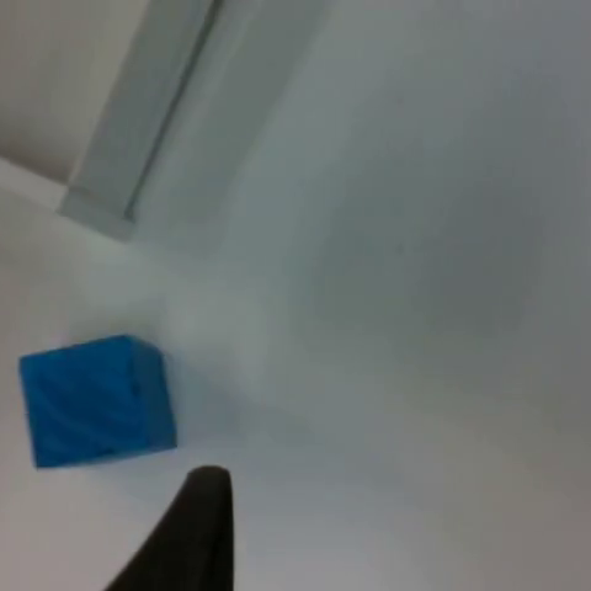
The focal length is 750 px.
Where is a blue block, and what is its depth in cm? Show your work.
Location: (97, 400)
Edges: (27, 412), (166, 388)
Span in pixels = sqrt((166 - 27)**2 + (412 - 388)**2) = 141 px
Actual span ~ 6.4 cm
Depth = focal length * actual span / span in pixels = 750 * 6.4 / 141 = 34.0 cm
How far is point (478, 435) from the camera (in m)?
0.339
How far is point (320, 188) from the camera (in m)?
0.374
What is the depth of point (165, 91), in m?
0.384
